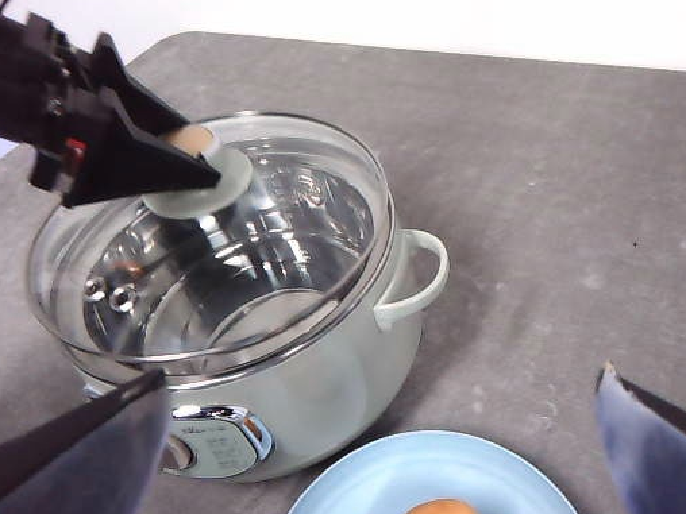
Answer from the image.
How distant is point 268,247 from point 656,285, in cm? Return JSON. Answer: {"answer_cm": 32.3}
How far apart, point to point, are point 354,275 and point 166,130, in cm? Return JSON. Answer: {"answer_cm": 16.2}
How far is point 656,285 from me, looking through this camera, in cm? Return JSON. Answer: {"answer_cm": 47.6}
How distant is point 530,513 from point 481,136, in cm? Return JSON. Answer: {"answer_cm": 41.3}
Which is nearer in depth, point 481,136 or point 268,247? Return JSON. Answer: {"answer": "point 268,247"}
